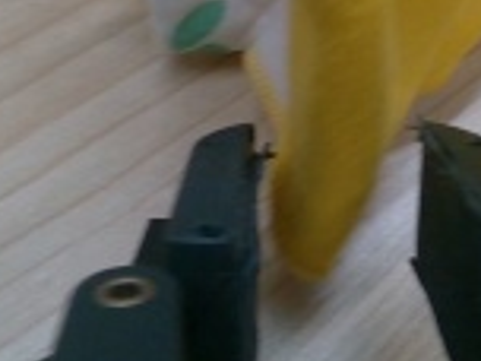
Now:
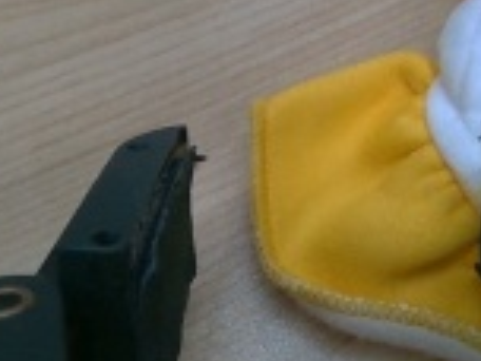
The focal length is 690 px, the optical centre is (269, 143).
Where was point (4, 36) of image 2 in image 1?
out of view
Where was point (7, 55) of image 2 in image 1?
out of view
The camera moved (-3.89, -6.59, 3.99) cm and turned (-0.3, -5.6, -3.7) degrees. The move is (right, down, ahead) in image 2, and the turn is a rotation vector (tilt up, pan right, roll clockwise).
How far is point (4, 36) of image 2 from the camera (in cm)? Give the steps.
Match in image 1: out of view, so can't triangulate
Estimated depth ≈ 14.4 cm
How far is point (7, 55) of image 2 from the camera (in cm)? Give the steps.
Match in image 1: out of view, so can't triangulate
Estimated depth ≈ 14.2 cm
